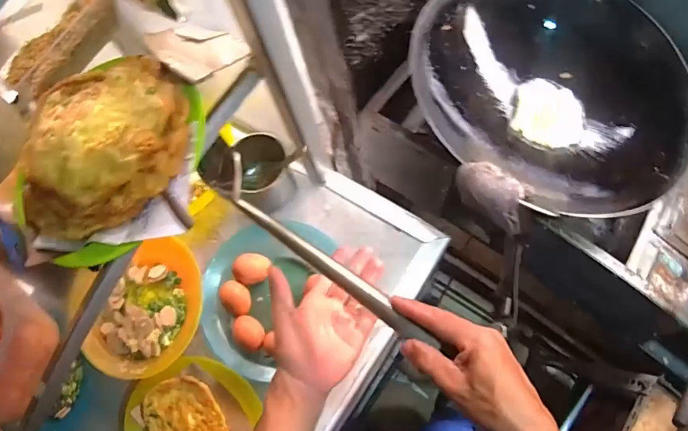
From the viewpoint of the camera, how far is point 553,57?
30.73 inches

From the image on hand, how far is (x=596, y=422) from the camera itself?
812 mm

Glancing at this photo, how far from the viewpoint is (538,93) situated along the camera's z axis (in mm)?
776

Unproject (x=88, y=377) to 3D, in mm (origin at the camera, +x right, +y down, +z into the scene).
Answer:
(-387, 229, 619)

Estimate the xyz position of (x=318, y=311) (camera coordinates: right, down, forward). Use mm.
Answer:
(-27, 100, 498)

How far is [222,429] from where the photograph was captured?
23.72 inches

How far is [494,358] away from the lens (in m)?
0.348

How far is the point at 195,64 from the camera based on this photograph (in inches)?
16.18

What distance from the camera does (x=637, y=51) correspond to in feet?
2.226

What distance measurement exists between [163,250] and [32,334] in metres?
0.339

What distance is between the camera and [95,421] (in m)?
0.609

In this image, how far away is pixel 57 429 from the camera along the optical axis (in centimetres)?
60.7

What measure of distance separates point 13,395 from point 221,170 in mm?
346

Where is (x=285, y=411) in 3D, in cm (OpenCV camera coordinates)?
(-5.8, 18.7, 43.4)
